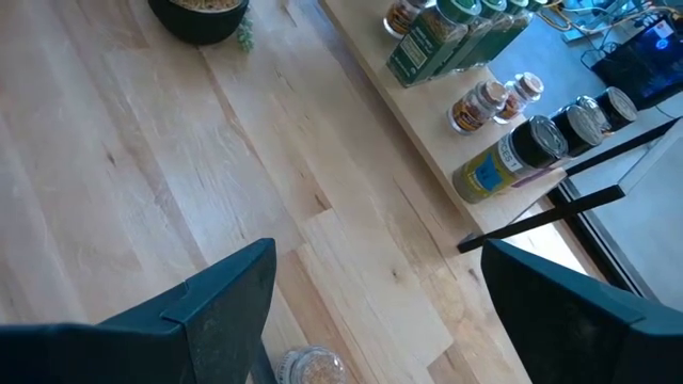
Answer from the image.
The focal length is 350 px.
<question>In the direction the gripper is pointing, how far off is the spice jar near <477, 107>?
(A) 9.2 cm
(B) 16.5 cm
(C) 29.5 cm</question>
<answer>(C)</answer>
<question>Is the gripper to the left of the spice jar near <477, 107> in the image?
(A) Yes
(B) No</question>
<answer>(A)</answer>
